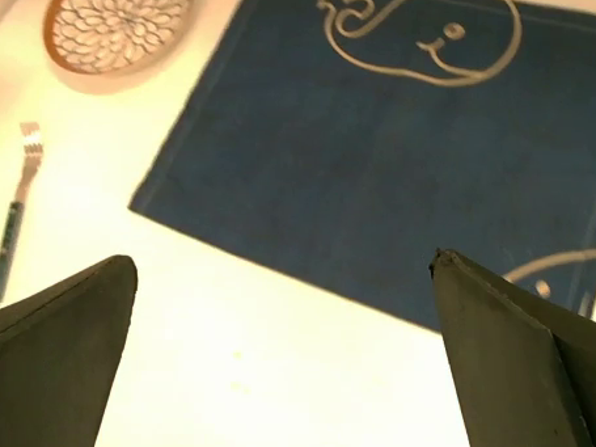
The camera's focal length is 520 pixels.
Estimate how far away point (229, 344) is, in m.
0.48
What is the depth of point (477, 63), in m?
0.54
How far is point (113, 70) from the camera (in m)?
0.62
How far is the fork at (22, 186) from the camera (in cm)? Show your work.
True size ~ 21.6 cm
Edge pixels: (2, 300), (34, 122)
Apparent size = sqrt((34 - 2)**2 + (300 - 122)**2) = 181 px
Depth = focal length * true size / apparent size = 520 * 21.6 / 181 = 62.1 cm
